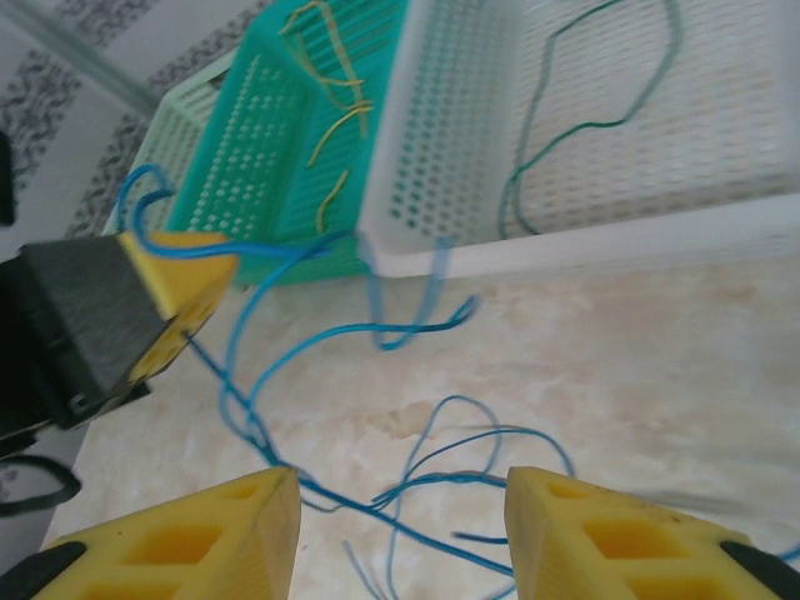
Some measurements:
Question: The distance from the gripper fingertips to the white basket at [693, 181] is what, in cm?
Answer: That's about 29.2 cm.

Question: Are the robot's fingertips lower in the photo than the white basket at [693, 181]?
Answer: Yes.

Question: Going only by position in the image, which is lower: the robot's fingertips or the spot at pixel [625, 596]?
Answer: The spot at pixel [625, 596] is lower in the image.

